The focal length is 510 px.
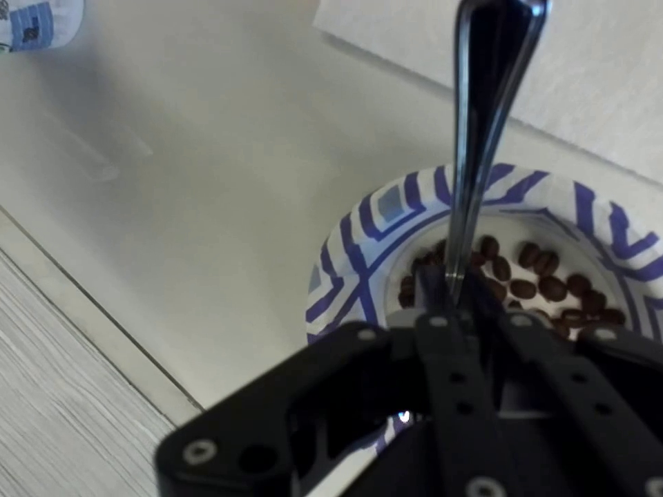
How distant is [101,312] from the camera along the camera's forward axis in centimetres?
34.0

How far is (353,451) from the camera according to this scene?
0.381 ft

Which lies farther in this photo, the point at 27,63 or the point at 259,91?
the point at 27,63

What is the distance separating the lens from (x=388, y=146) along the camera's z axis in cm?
21.1

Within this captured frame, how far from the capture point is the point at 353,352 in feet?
0.37

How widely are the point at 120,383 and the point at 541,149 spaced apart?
0.29 meters

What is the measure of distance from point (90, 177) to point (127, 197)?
0.096 feet

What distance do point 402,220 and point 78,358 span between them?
25.5 centimetres

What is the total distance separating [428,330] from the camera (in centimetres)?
12.3

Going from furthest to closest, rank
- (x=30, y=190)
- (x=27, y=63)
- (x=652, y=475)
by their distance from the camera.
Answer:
(x=30, y=190)
(x=27, y=63)
(x=652, y=475)

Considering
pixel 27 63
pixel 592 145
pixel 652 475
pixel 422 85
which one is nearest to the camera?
pixel 652 475

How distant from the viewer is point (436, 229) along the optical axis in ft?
0.69

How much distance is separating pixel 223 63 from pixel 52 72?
4.66 inches

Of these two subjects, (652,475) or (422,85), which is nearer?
(652,475)

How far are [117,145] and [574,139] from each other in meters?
0.23

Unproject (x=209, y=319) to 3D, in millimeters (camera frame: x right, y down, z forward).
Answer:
(-70, 41, 296)

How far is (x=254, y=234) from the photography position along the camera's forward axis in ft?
0.85

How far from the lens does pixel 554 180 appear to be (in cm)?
15.4

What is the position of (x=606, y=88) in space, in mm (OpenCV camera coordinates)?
(92, -54, 166)

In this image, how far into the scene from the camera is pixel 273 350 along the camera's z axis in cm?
28.1

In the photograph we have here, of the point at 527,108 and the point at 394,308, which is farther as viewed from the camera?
the point at 394,308

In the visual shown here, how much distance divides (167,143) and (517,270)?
18.4cm

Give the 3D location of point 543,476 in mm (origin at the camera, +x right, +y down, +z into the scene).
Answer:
(34, 37, 80)
